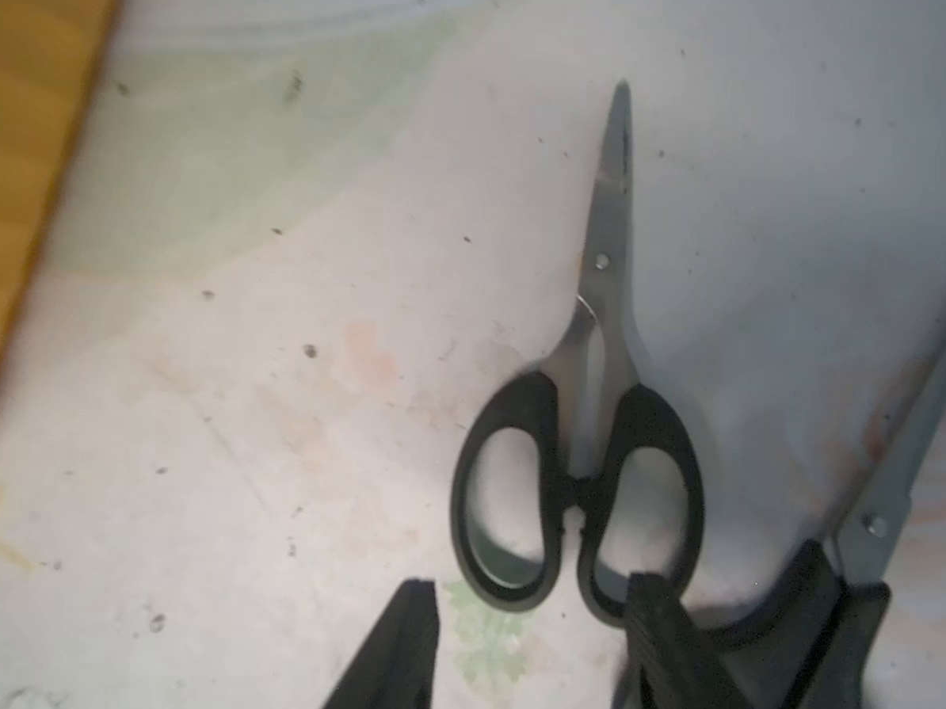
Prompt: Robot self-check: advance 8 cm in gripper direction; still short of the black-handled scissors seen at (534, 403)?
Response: no

